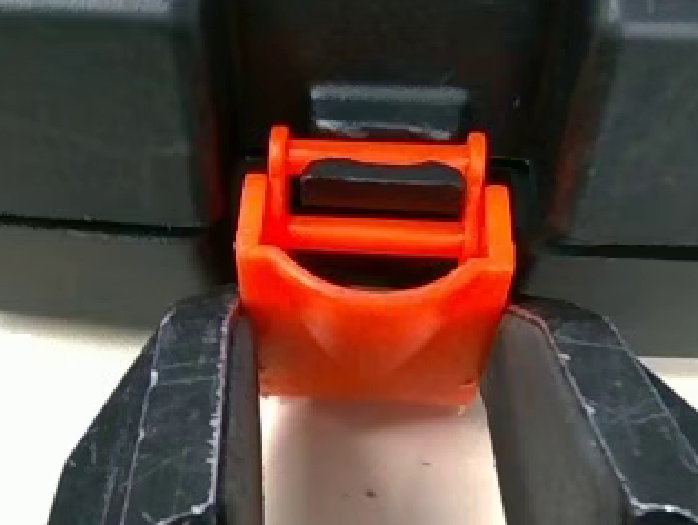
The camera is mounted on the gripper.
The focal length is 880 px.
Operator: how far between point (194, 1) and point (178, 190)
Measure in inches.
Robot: 0.8in
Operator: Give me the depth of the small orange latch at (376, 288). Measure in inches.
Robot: 3.9in
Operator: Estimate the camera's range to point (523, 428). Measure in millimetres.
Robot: 90mm
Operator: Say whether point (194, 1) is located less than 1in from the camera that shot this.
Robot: no
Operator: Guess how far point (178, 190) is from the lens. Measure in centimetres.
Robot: 9.1cm
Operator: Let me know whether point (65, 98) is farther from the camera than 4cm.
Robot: yes
